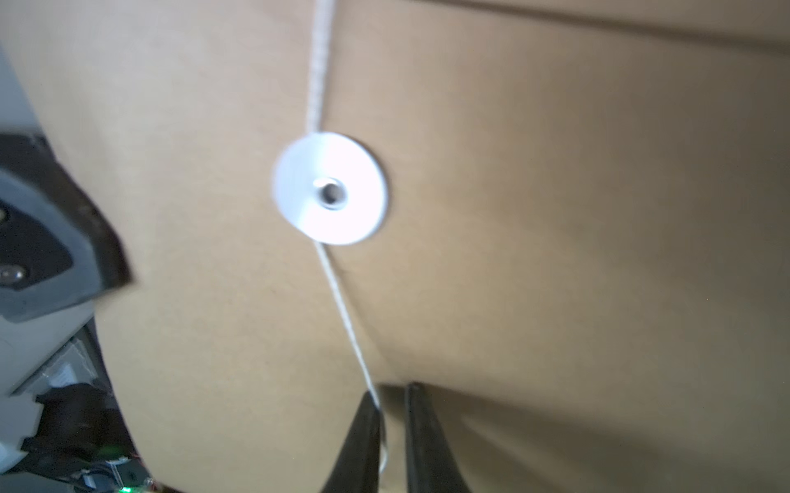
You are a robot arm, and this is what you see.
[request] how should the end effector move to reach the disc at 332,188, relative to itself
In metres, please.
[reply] left 0.016 meters, up 0.069 meters, forward 0.004 meters
